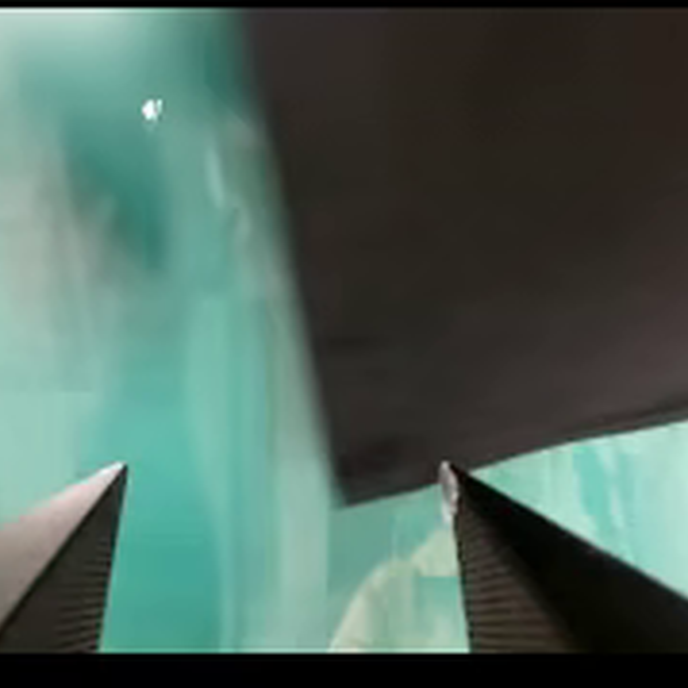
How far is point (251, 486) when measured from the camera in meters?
0.246

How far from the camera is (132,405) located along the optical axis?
0.734 feet

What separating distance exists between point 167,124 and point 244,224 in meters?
0.028

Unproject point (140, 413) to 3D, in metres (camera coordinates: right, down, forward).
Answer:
(-0.050, 0.017, 0.226)

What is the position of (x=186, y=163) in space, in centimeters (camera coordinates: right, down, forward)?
(-3.2, -3.7, 18.7)

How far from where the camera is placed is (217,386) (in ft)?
0.734

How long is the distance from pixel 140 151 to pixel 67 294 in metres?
0.039

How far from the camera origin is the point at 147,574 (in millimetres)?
262

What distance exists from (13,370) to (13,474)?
3.4 centimetres

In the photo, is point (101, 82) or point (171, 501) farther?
point (171, 501)

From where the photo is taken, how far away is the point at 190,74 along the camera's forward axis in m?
0.176

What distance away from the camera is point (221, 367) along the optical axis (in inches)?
8.69

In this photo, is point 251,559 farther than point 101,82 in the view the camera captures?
Yes

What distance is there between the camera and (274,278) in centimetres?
20.8

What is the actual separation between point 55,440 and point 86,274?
0.165 ft

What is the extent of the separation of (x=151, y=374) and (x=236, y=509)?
5.2cm

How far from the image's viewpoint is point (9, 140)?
0.590ft

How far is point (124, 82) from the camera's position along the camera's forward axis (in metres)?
0.175

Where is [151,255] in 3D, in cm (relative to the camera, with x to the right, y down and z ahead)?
(-4.2, -1.9, 19.9)

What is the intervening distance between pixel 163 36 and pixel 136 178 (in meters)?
0.030
